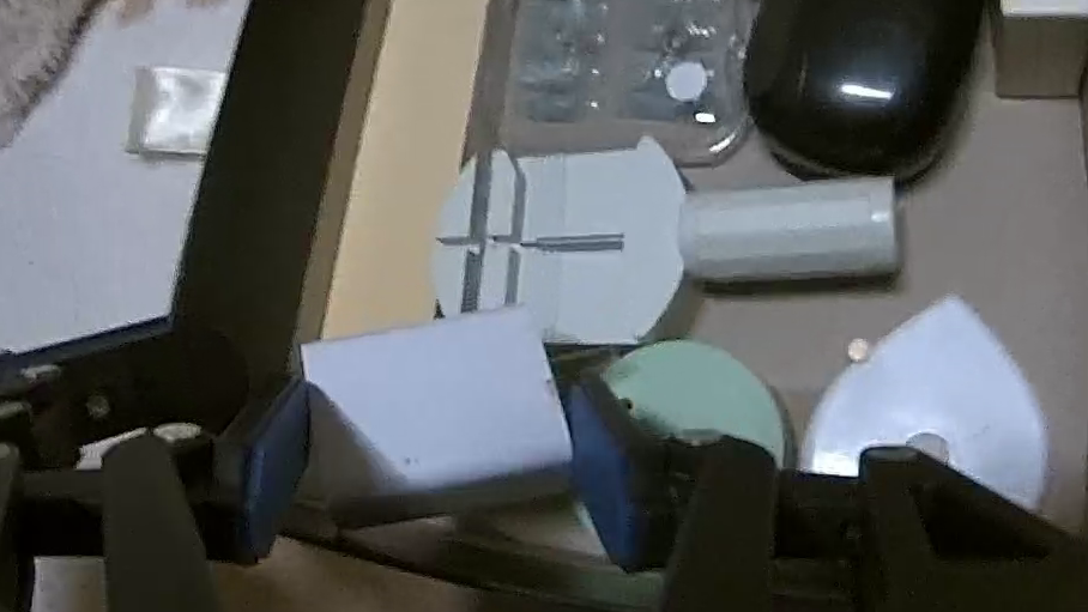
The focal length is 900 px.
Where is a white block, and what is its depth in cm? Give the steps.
Position in the image: (429, 419)
Endpoints: (411, 327), (444, 512)
Apparent span = √((444 − 411)² + (512 − 327)²) = 188 px
Physical span ≈ 3.0 cm
Depth = focal length × physical span ÷ apparent span = 900 × 3.0 ÷ 188 = 14.4 cm
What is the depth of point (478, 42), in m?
0.25
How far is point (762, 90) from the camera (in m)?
0.19
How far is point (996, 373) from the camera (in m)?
0.15
